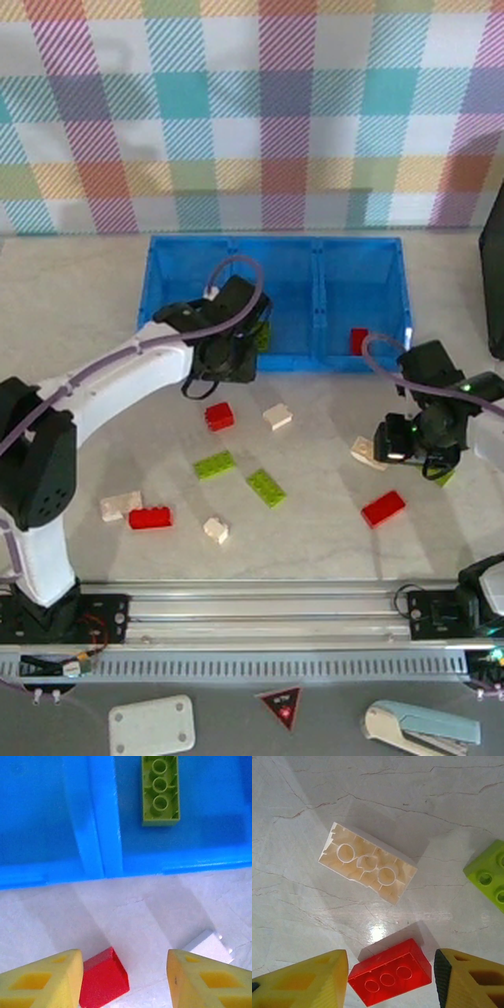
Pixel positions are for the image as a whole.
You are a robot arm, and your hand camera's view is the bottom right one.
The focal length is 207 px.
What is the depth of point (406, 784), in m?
0.142
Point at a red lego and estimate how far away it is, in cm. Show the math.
Location: (390, 976)
Edge pixels: (355, 991), (425, 957)
Apparent span = sqrt((425 - 355)^2 + (991 - 957)^2) = 78 px
Physical span ≈ 6.7 cm
Distance = focal length * physical span / apparent span = 207 * 6.7 / 78 = 17.8 cm
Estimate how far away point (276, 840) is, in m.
0.174
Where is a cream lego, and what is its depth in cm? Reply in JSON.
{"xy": [367, 863], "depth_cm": 14.6}
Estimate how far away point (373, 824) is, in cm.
15.4
